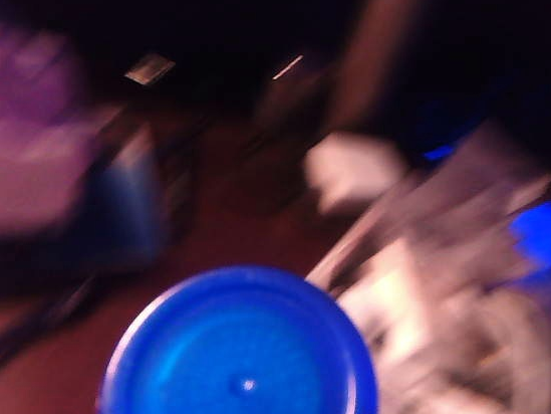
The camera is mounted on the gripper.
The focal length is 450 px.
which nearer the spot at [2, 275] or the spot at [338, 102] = The spot at [2, 275].
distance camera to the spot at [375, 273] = 29.4cm.
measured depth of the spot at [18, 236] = 28.9cm.
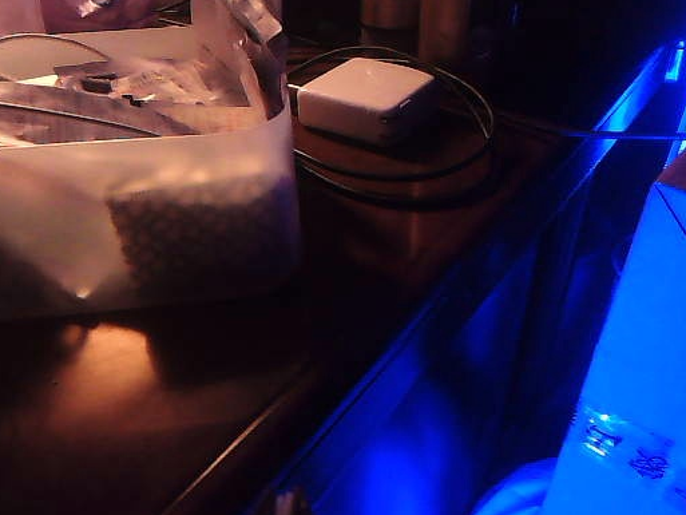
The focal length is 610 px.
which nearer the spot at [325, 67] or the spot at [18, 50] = The spot at [18, 50].
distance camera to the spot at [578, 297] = 107.9cm.
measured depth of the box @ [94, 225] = 25.7cm.
